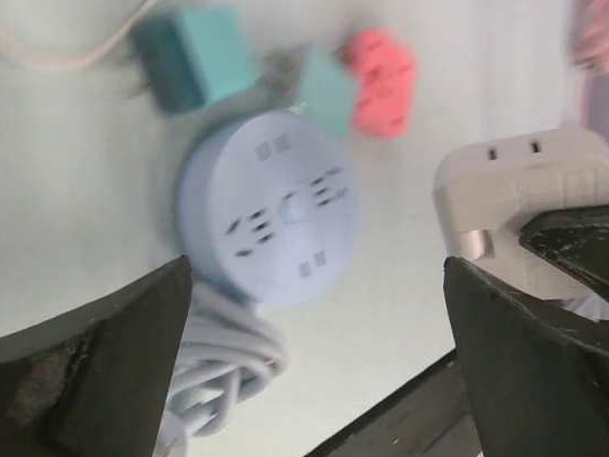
The distance from the camera to the surface at (x=282, y=377) is 26.9 cm.
Seen from the camera, the surface at (x=206, y=316) lies at a depth of 20.0 cm.
Comparing how far the surface at (x=472, y=318) and the surface at (x=146, y=38) are from the camera, the nearer is the surface at (x=472, y=318).
